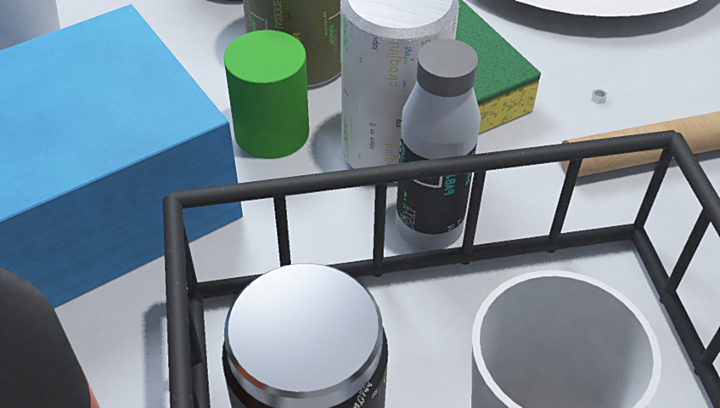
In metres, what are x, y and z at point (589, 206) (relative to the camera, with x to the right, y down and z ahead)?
(0.144, 0.001, 0.538)

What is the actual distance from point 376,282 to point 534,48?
24.5 cm

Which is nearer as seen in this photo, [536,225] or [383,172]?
[383,172]

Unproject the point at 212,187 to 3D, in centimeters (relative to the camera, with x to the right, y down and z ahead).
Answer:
(-7.3, -0.8, 42.6)

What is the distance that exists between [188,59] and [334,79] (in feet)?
0.357

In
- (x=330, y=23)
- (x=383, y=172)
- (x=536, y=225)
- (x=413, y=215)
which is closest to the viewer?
(x=383, y=172)

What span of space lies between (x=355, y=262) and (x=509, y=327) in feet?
0.432

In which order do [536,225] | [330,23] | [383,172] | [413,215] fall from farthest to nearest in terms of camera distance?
[330,23] > [536,225] > [413,215] > [383,172]

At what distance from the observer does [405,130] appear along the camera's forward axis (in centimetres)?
45.6

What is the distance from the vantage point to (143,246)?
1.617 ft

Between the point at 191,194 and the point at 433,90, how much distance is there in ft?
0.429

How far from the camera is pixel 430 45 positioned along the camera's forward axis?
17.14 inches

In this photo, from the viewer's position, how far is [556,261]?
50.9 cm

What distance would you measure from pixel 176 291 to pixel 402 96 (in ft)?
0.590

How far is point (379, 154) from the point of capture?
52.6 cm

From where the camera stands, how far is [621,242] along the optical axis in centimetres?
51.9

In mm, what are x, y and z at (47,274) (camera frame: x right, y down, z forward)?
(-169, 38, 462)

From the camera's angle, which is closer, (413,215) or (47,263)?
(47,263)

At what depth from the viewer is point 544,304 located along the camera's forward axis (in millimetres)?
380

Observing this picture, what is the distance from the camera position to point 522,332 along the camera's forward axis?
1.284 ft

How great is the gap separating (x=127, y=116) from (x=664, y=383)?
1.060ft

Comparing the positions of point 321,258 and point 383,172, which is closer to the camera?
point 383,172

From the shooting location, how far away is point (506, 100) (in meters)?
0.567
